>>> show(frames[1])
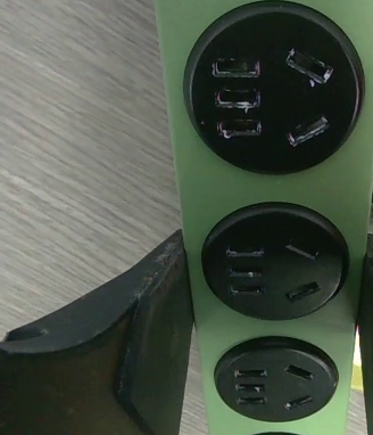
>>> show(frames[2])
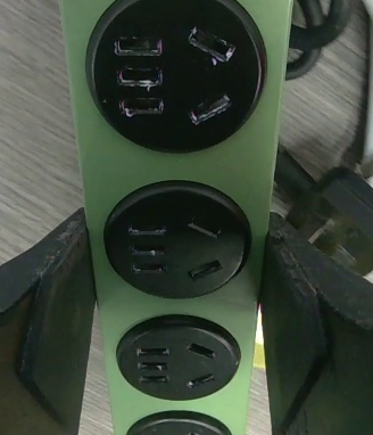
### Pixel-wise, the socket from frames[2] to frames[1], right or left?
right

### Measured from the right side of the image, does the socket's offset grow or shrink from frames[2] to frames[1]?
shrink

